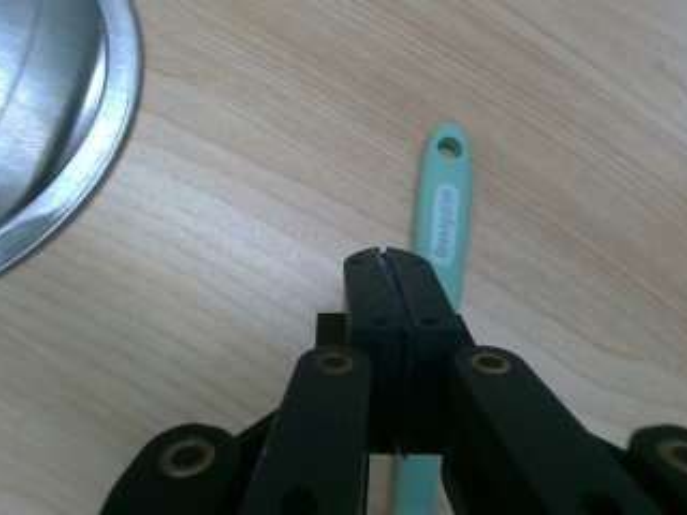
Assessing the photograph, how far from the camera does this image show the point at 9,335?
0.405 ft

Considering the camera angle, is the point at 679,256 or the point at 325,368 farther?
the point at 679,256

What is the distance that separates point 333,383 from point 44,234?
0.106 m

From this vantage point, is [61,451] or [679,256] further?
[679,256]

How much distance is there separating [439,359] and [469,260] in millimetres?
66

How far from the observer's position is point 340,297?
0.433 feet

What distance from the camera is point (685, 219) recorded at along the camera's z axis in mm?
145

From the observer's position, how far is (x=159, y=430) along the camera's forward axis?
12.1 centimetres

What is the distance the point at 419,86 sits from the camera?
5.90 inches

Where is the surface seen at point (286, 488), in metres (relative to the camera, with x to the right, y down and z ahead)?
(-0.006, 0.024, 0.047)

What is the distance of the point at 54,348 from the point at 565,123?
166 mm

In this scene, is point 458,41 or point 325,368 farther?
point 458,41

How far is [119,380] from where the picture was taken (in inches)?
4.83

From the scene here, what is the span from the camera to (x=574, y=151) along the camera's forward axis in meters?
0.148

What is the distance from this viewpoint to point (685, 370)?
13.3 centimetres

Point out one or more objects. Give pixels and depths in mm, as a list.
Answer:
- teal utensil handle [445, 215]: 133 mm

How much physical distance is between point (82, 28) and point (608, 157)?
0.557 feet

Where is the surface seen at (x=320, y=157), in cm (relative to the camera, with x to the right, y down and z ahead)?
(-0.7, -3.0, 14.2)
